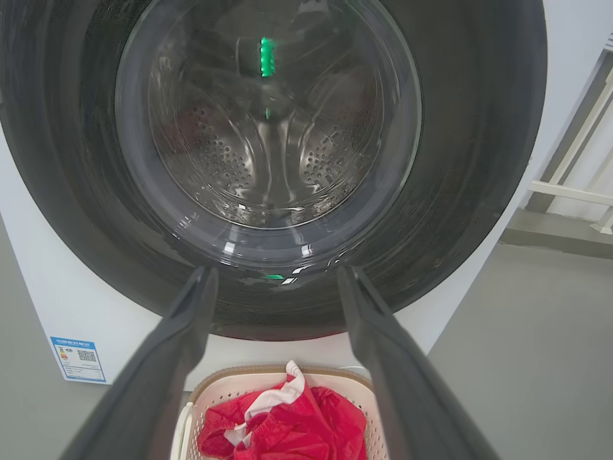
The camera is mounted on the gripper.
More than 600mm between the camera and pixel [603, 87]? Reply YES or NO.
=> YES
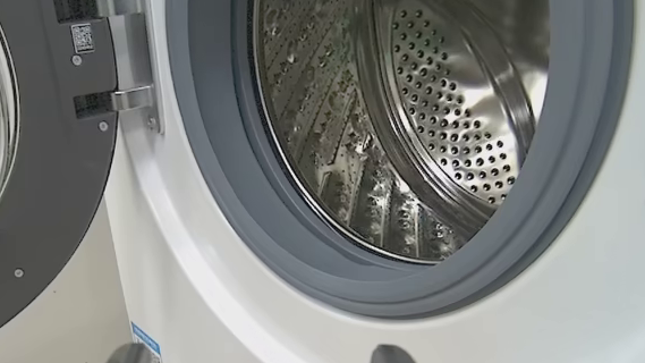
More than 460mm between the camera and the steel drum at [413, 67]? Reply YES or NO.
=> YES
